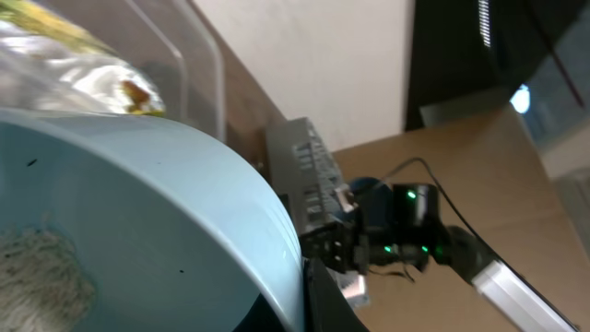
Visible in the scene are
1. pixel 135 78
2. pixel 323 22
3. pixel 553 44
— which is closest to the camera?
pixel 135 78

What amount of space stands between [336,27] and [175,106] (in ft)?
1.54

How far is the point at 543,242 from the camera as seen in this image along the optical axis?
0.95 meters

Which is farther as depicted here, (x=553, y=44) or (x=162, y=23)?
(x=553, y=44)

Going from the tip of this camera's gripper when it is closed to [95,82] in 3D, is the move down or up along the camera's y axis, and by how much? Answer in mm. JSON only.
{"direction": "up", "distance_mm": 87}

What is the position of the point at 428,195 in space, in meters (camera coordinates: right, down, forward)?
(0.195, 0.044, 0.445)

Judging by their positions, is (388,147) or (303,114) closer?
(303,114)

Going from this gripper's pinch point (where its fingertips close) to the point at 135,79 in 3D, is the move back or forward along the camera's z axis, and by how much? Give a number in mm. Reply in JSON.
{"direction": "forward", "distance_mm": 130}

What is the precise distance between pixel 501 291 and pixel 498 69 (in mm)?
804

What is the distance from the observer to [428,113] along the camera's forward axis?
1.10 metres

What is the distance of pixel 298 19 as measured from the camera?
0.58 meters

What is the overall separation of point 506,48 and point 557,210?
55.0cm

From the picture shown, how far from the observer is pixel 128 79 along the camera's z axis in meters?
0.22

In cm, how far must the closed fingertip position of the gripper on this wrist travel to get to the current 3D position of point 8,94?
17.7

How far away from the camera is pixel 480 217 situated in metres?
1.02

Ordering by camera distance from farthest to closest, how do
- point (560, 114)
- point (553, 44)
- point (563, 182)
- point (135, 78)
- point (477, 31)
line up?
point (563, 182)
point (560, 114)
point (553, 44)
point (477, 31)
point (135, 78)

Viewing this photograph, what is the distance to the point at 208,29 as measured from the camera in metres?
0.52

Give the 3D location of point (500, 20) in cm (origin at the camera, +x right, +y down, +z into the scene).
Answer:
(50.4, -36.2, 73.6)

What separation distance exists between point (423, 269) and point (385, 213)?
0.11 m

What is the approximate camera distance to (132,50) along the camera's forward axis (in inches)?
9.85

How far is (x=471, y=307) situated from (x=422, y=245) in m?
0.69

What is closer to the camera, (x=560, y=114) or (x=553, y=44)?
(x=553, y=44)

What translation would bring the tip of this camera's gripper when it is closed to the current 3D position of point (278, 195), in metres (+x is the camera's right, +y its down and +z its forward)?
(-0.038, 0.026, 0.537)

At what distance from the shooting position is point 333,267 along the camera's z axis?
441 mm

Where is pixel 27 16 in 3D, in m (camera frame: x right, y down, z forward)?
(-0.163, -0.091, 0.179)

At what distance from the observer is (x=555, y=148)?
6.146 feet

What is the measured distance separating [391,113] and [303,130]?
1.632 ft
